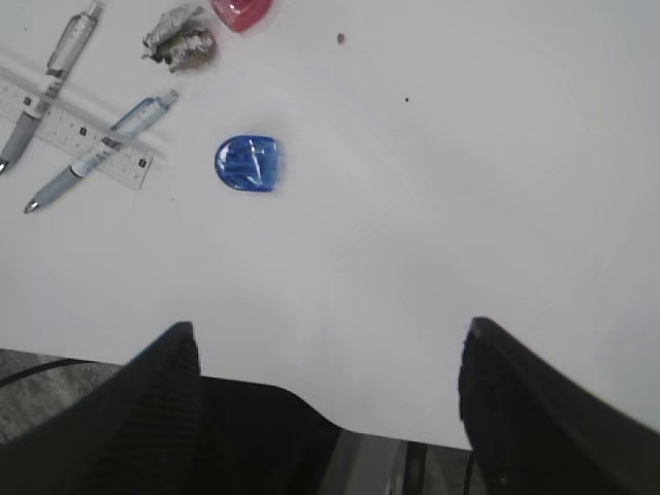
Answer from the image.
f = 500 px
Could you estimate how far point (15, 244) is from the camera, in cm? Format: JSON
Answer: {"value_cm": 39.5}
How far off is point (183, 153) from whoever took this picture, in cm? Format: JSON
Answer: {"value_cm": 36.0}
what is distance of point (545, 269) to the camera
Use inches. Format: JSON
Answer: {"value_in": 12.4}
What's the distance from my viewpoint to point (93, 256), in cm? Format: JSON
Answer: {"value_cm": 38.2}
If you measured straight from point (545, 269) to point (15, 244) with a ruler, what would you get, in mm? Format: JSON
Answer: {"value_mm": 385}
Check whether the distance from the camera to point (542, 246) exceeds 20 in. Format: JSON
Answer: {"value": false}
